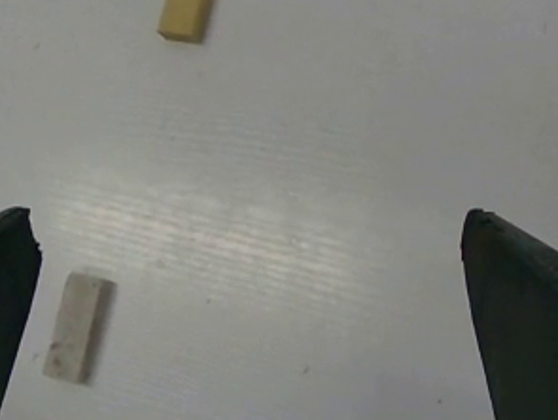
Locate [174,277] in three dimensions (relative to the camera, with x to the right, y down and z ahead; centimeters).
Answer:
(-5.3, 3.3, 38.5)

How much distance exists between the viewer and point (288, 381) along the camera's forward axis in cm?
36.2

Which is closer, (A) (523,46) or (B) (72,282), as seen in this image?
(A) (523,46)

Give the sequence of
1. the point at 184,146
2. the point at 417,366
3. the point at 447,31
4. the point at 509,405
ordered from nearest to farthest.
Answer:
the point at 509,405 → the point at 417,366 → the point at 447,31 → the point at 184,146

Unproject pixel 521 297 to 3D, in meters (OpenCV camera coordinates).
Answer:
(0.037, 0.013, 0.116)

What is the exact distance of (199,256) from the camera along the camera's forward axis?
383mm

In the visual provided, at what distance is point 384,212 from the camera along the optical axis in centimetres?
36.4

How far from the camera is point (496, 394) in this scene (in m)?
0.132

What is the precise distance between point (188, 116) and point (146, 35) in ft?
0.190

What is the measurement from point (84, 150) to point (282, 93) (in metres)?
0.117

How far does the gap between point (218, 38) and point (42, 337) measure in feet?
0.609

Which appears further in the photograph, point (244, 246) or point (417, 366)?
point (244, 246)

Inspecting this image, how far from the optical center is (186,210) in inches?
15.36

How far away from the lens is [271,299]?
370 mm

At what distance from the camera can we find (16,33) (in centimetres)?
43.9

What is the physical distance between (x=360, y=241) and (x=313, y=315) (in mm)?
42

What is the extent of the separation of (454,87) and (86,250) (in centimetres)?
21.1

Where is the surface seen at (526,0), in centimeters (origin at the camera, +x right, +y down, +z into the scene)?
(12.5, -10.5, 36.4)

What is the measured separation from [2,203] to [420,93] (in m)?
0.239

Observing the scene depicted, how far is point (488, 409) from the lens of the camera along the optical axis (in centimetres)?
33.7

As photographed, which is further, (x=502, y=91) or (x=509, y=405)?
(x=502, y=91)

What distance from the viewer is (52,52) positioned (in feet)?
1.409

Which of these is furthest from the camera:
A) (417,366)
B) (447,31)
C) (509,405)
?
(447,31)
